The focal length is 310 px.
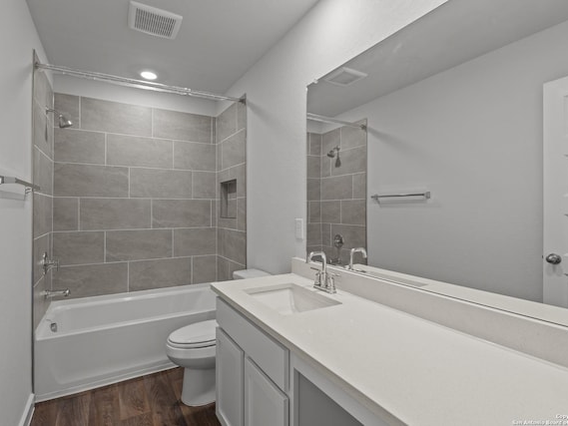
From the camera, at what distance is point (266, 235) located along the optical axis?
2.42 metres

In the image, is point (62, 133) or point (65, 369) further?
point (62, 133)

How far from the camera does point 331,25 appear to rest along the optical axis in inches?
68.0

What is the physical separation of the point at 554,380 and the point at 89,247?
127 inches

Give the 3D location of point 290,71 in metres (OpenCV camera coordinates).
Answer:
(0.05, -0.97, 2.10)

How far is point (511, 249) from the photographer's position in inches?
38.4

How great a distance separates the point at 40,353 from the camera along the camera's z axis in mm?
2033

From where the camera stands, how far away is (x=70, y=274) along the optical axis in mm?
2759

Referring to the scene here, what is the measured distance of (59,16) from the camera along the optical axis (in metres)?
1.92

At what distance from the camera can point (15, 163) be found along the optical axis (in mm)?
1615

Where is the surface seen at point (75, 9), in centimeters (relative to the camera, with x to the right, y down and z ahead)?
(-127, -124, 185)

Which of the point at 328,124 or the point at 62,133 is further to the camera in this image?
the point at 62,133

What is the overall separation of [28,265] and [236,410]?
1.56 m

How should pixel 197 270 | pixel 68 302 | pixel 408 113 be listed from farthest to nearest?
1. pixel 197 270
2. pixel 68 302
3. pixel 408 113

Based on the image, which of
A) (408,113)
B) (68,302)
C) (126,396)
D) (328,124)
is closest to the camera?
(408,113)

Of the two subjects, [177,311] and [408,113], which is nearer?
[408,113]

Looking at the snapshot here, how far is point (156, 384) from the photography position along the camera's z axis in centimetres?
224

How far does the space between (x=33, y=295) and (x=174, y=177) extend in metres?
1.60

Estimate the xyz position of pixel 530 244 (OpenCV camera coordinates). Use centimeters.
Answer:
(73, 9, 93)

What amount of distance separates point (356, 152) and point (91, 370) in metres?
2.37

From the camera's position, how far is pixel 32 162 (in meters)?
1.95

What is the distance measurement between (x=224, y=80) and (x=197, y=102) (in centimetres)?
54

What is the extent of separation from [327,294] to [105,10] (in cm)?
213
